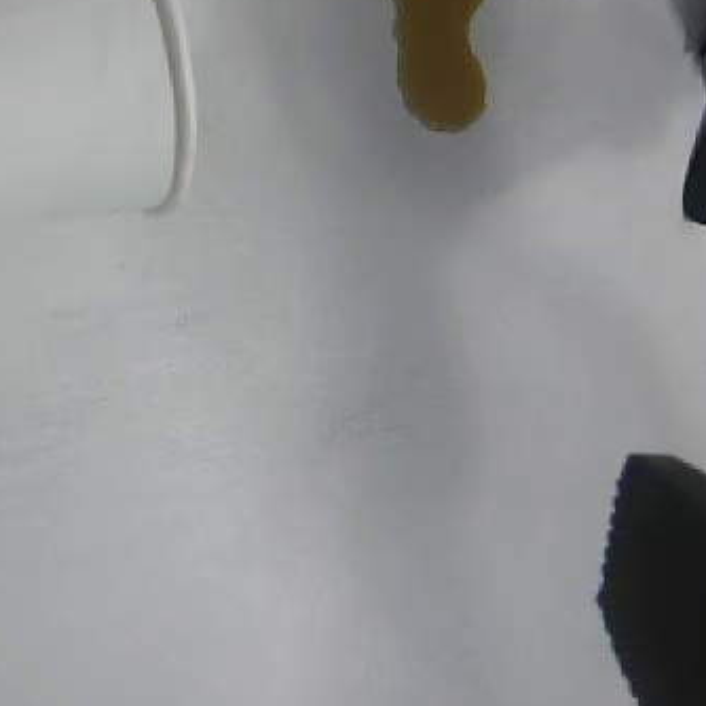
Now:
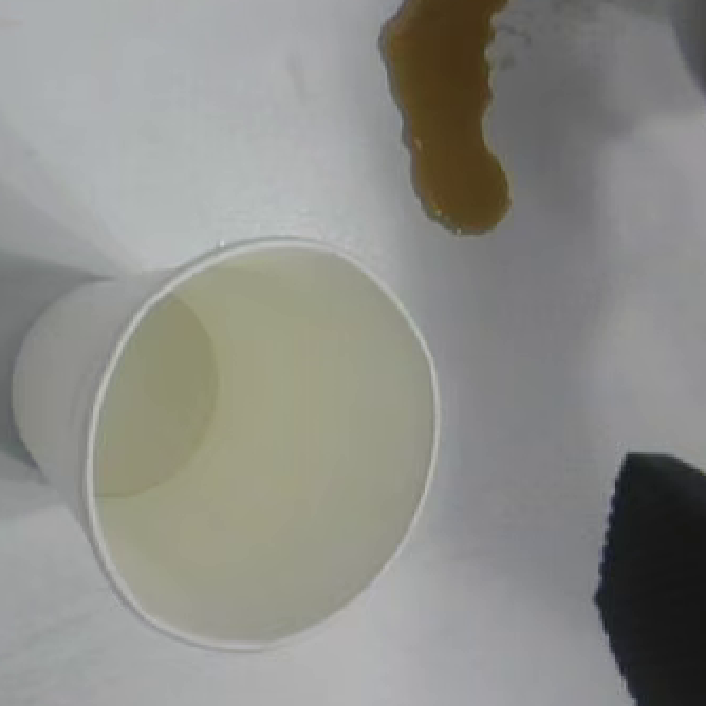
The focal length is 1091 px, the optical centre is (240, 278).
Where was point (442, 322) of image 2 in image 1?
[407, 214]
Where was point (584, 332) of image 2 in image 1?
[536, 239]
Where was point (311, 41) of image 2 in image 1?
out of view
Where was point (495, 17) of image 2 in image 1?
out of view
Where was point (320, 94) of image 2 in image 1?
out of view
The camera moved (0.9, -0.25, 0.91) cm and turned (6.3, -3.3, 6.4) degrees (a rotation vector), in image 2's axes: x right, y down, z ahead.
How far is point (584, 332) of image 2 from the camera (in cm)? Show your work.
Same point in image 1: (536, 239)
Lens distortion: small
Corrected for the turn = (536, 239) rotated by (-6.3, 3.3, -6.4) degrees = (605, 322)
Parallax in x = 605 - 584 = 21 px
Pixels from centre = 605 - 240 = 365 px
Depth = (focal length * move right - pixels from centre * move ahead) / parallax = (1091 * 0.9 - 365 * 0.91) / 21 = (981.9 - 332.15) / 21 = 649.75 / 21 = 30.9 cm
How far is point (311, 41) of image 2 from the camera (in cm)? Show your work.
Same point in image 1: out of view, so can't triangulate
Depth ≈ 26.8 cm
